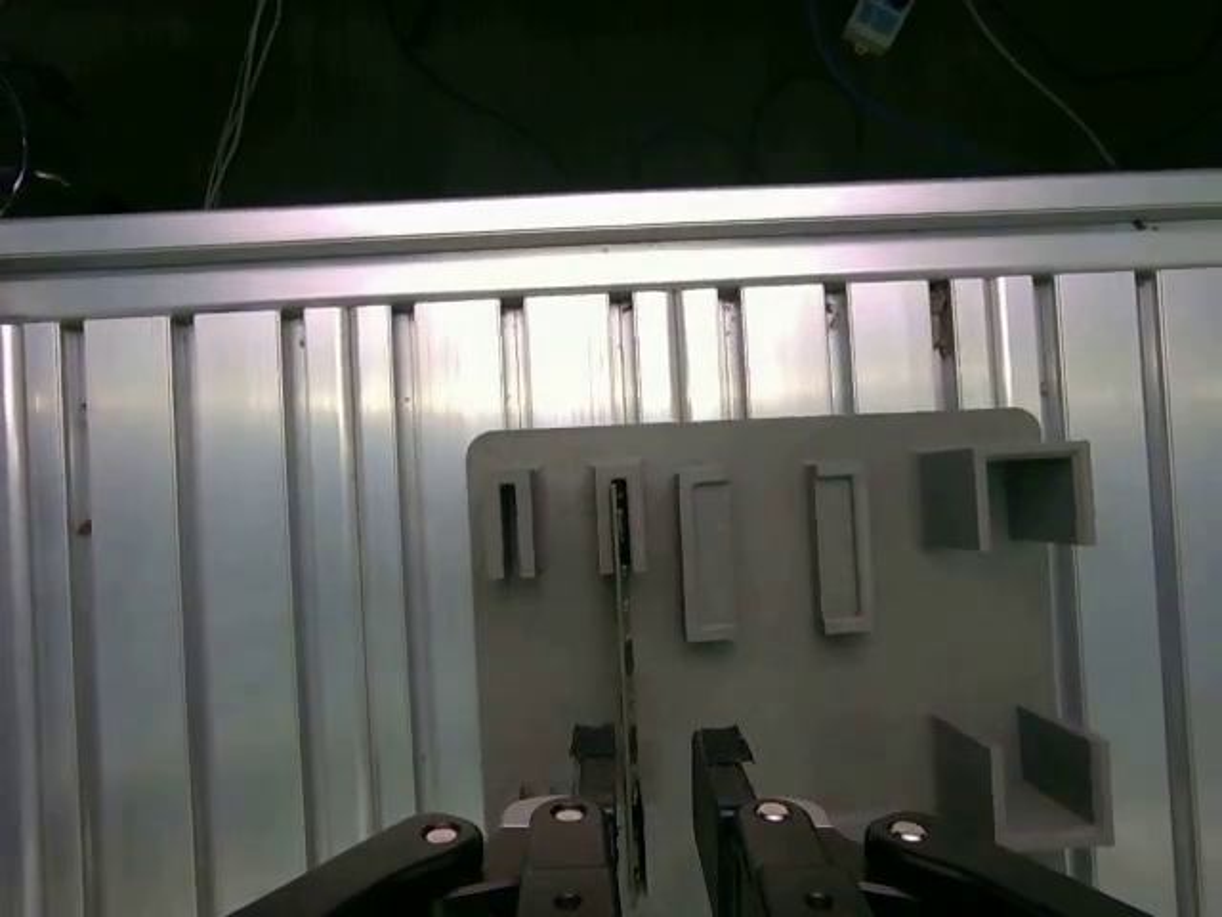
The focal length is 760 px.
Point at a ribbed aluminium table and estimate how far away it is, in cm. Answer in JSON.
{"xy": [230, 631], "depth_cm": 26.9}
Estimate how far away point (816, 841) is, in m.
0.103
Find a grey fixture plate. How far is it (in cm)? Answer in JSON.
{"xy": [862, 765], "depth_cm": 26.7}
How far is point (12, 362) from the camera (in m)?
0.268
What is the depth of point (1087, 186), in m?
0.282
